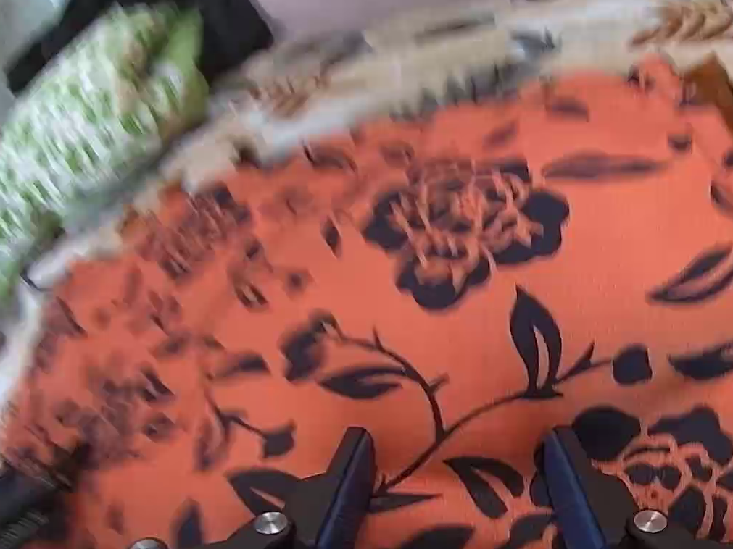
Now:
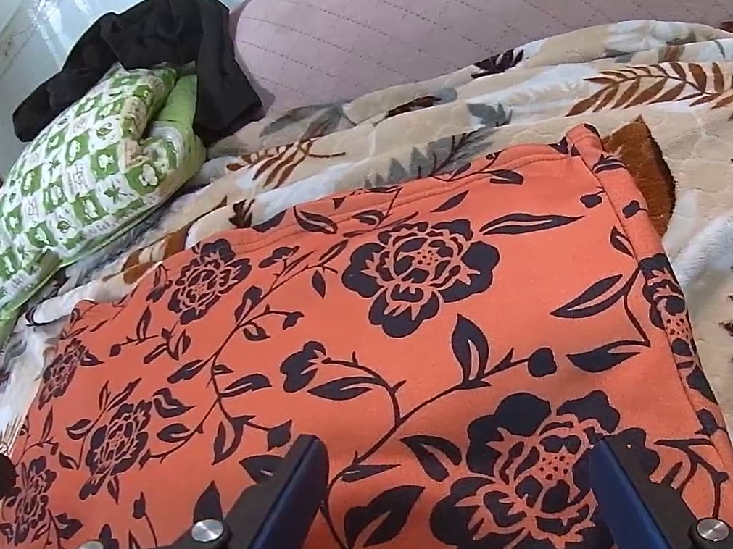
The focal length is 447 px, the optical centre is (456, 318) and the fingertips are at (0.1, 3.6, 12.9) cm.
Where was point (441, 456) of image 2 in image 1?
[497, 485]
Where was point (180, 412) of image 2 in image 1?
[164, 400]
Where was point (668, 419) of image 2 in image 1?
out of view
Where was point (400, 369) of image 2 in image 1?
[440, 359]
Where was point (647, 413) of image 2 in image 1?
out of view
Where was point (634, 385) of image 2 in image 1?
out of view
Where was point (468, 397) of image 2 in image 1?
[535, 409]
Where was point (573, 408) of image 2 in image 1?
[671, 429]
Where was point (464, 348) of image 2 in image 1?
[527, 336]
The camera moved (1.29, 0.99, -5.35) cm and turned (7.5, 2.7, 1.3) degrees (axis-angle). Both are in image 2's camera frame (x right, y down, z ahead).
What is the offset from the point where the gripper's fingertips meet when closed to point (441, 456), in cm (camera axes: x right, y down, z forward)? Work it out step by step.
Same point in image 1: (497, 485)
Lens distortion: small
Without the rotation = (497, 485) rotated by (-7.5, -2.7, -1.3) degrees = (482, 554)
Disparity in y = 554 - 456 = 98 px
Pixels from centre = 554 - 318 = 236 px
Depth = (focal length · move down - pixels from centre · move ahead) / disparity = (447 · 0.99 - 236 · (-5.35)) / 98 = (442.53 - (-1262.6)) / 98 = 1705.13 / 98 = 17.4 cm
Right of the camera ≈ -0.6 cm
Down from the camera ≈ 5.5 cm
From the fingertips = (right, down, depth) - fingertips = (-0.6, 5.5, 17.4) - (0.1, 3.6, 12.9) = (-0.7, 1.9, 4.5) cm
Would the fingertips close on that exact spot? no
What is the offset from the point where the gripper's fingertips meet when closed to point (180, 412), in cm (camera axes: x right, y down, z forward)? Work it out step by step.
Same point in image 1: (164, 400)
Lens distortion: large, but it mostly cancels out here
Without the rotation = (164, 400) rotated by (-7.5, -2.7, -1.3) degrees = (125, 474)
Disparity in y = 474 - 412 = 62 px
Pixels from centre = 474 - 318 = 156 px
Depth = (focal length · move down - pixels from centre · move ahead) / disparity = (447 · 0.99 - 156 · (-5.35)) / 62 = (442.53 - (-834.6)) / 62 = 1277.13 / 62 = 20.6 cm
Right of the camera ≈ -15.1 cm
Down from the camera ≈ 5.1 cm
From the fingertips = (right, down, depth) - fingertips = (-15.1, 5.1, 20.6) - (0.1, 3.6, 12.9) = (-15.2, 1.5, 7.7) cm
Would the fingertips close on that exact spot? no
